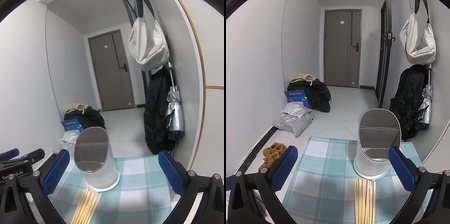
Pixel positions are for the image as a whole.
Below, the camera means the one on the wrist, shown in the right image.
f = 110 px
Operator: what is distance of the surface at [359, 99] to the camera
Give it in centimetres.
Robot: Its depth is about 191.4 cm.
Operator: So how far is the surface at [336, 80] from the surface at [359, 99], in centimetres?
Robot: Somewhere around 93.2 cm.
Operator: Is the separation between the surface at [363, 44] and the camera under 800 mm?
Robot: No.
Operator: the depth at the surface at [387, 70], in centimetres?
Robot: 85.3 cm or so.
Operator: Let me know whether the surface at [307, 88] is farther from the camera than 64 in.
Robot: No.
